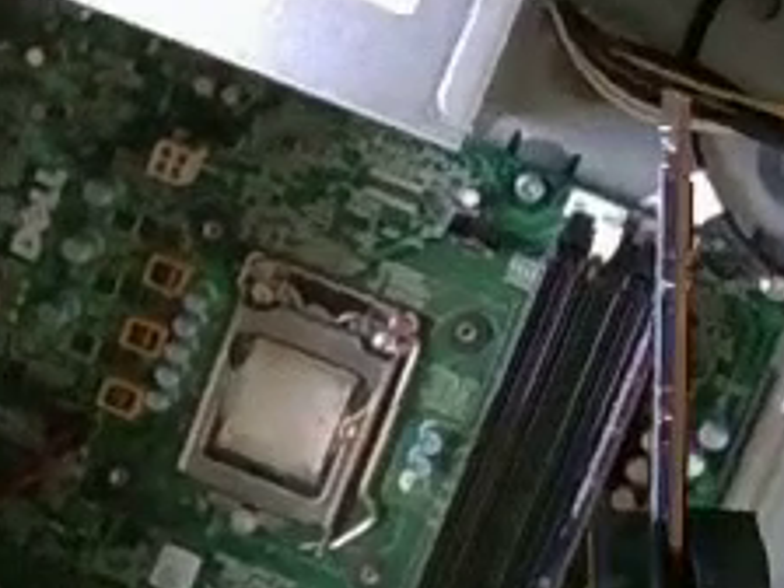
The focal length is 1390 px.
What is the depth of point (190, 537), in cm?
39.0
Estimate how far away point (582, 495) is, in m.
0.364
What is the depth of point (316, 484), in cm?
38.2
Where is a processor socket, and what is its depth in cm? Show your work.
Pixel: (309, 372)
Edge pixels: (259, 510), (338, 285)
Span in pixels = √((338 − 259)² + (510 − 285)²) = 238 px
Actual span ≈ 6.7 cm
Distance = focal length × actual span ÷ span in pixels = 1390 × 6.7 ÷ 238 = 39.1 cm
